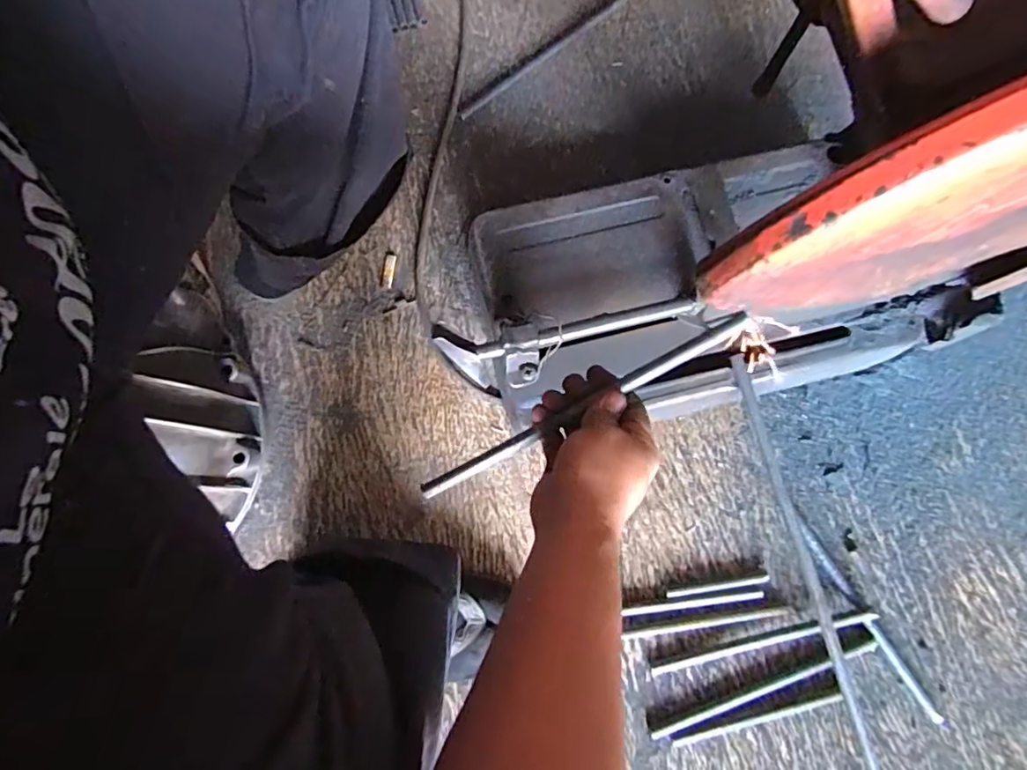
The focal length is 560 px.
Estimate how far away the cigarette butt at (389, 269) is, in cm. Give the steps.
Edge pixels: (391, 252), (385, 290)
True size: about 4.5 cm
Size in pixels = sqrt((391 - 385)^2 + (290 - 252)^2) = 38 px
Distance = focal length * true size / size in pixels = 560 * 4.5 / 38 = 66.3 cm
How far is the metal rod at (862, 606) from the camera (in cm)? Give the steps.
Edge pixels: (800, 526), (944, 723)
True size: about 26.0 cm
Size in pixels = sqrt((944 - 800)^2 + (723 - 526)^2) = 244 px
Distance = focal length * true size / size in pixels = 560 * 26.0 / 244 = 59.7 cm
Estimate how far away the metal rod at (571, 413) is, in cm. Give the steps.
Edge pixels: (423, 495), (750, 318)
True size: about 27.4 cm
Size in pixels = sqrt((750 - 423)^2 + (495 - 318)^2) = 372 px
Distance = focal length * true size / size in pixels = 560 * 27.4 / 372 = 41.2 cm
